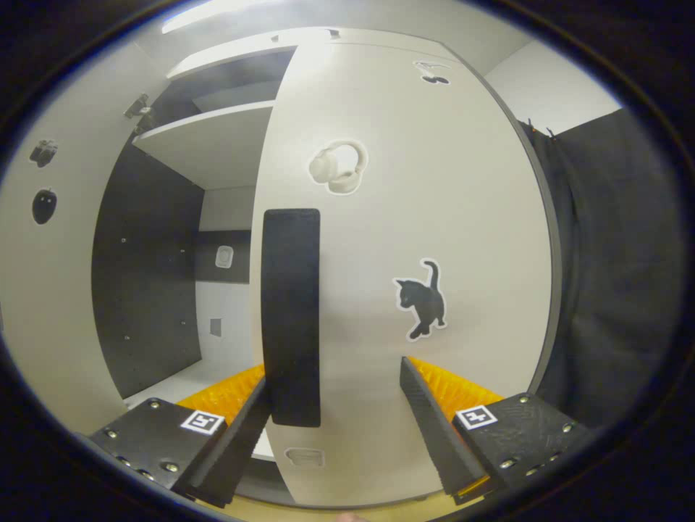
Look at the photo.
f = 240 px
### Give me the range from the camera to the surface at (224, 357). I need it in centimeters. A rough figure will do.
39 centimeters.

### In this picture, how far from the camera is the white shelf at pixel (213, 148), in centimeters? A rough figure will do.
28 centimeters.

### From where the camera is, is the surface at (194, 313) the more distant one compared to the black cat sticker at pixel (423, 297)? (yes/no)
Yes.

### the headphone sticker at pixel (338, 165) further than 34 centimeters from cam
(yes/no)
No.

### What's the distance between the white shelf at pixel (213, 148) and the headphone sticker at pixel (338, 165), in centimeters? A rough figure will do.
27 centimeters.

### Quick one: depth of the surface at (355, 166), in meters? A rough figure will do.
0.15 meters.

